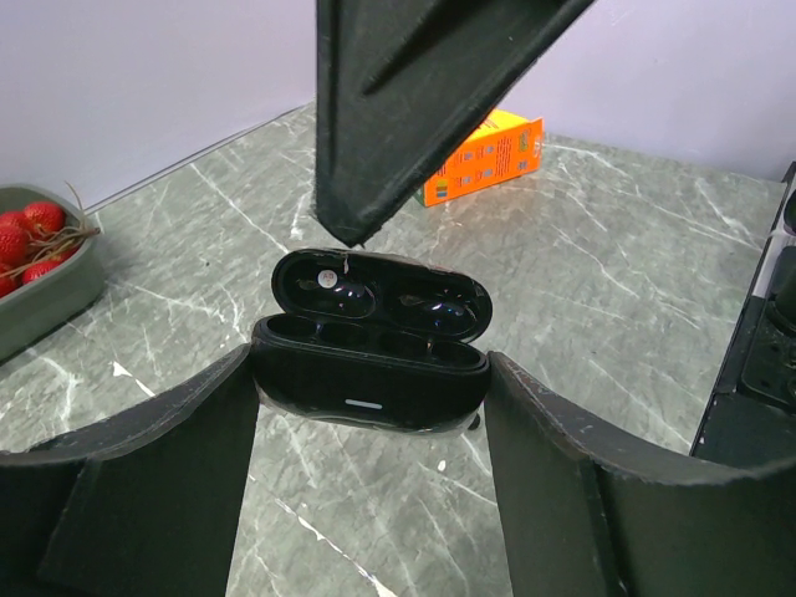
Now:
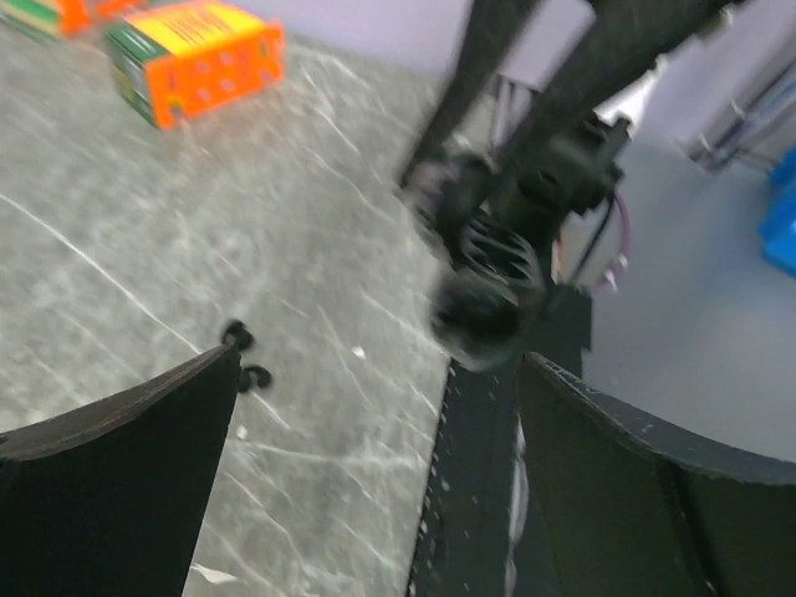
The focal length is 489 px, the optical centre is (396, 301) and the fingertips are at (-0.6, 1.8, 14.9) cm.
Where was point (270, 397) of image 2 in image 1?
[475, 438]
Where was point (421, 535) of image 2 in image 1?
out of view
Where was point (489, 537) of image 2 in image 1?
out of view
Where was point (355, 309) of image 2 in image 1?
[580, 374]
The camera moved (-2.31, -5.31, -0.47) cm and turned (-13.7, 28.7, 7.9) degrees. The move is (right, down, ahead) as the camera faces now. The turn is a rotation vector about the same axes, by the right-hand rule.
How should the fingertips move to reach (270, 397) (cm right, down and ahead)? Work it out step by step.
Same point in image 1: (475, 438)
Lens distortion: small
With the camera's turn undone = (475, 438) rotated by (13.7, -28.7, -7.9) degrees = (234, 324)
Disparity in y = 324 - 397 = -73 px
Pixels from centre = 324 - 301 = 23 px
Depth = (focal length × move down - pixels from centre × move ahead) / disparity = (489 × (-5.31) - 23 × (-0.47)) / (-73) = (-2596.59 - (-10.81)) / (-73) = -2585.78 / (-73) = 35.4 cm
Right of the camera = (x - centre x) × depth / focal length = (270 - 396) × 35.4 / 489 = -9.1 cm
Down from the camera = (y - centre y) × depth / focal length = (397 - 301) × 35.4 / 489 = 6.9 cm
From the fingertips = (right, down, depth) - fingertips = (-9.1, 6.9, 35.4) - (-0.6, 1.8, 14.9) = (-8.5, 5.1, 20.5) cm
Between the fingers? no
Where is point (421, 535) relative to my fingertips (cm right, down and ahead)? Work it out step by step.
Same point in image 1: out of view, so can't triangulate
Depth ≈ 32.3 cm
Right of the camera ≈ 1.6 cm
Down from the camera ≈ 15.6 cm
From the fingertips = (right, down, depth) - fingertips = (1.6, 15.6, 32.3) - (-0.6, 1.8, 14.9) = (2.2, 13.8, 17.4) cm
Between the fingers? no
